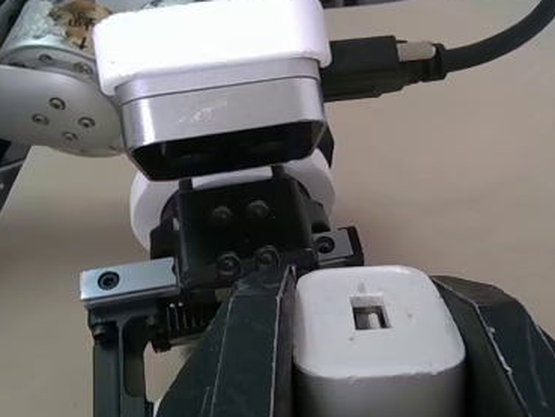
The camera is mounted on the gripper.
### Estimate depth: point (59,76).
0.199 meters

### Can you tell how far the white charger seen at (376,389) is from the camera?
0.070 meters

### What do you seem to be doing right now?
I seem to be gripping a small white object between dark fingers.

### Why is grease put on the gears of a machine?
Grease reduces friction and wear between the gear teeth as they turn.

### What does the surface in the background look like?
It is a plain, smooth beige surface.

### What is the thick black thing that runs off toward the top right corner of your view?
It is a cable with a plug on its end.

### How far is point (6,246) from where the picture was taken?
0.313 meters

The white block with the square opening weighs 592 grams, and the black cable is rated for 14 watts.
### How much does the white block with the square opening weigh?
592 grams

